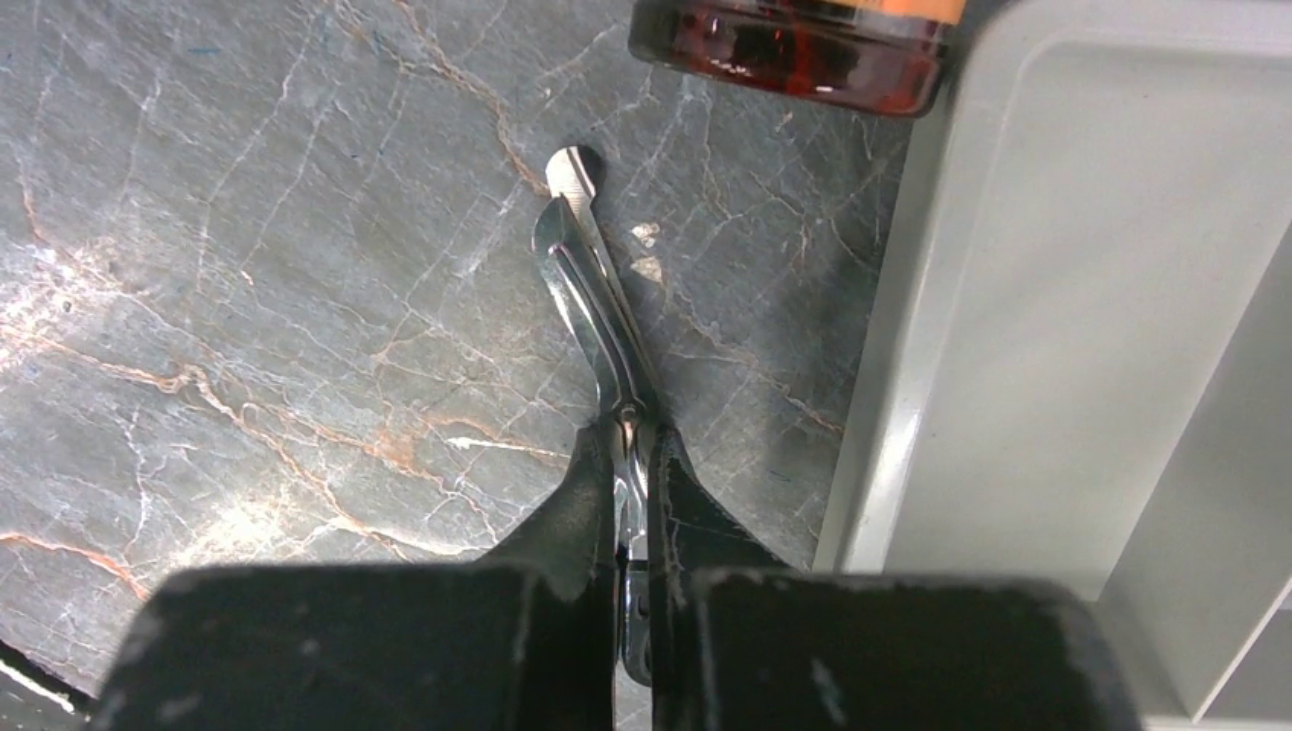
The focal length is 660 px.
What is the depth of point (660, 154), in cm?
12.4
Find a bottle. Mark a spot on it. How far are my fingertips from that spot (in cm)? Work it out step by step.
Where the fingertips would meet: pixel (635, 442), depth ≈ 15.0 cm
Bottle: pixel (849, 54), depth ≈ 7.7 cm
Ahead = object depth - fingertip depth = 7.7 - 15.0 = -7.3 cm
Right of the fingertips ≈ 2.6 cm
Down from the fingertips ≈ -5.4 cm
Total distance = √(ahead² + right² + down²) = √((-7.3)² + 2.6² + (-5.4)²) = 9.4 cm
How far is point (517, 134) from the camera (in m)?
0.122
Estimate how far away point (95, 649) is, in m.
0.183
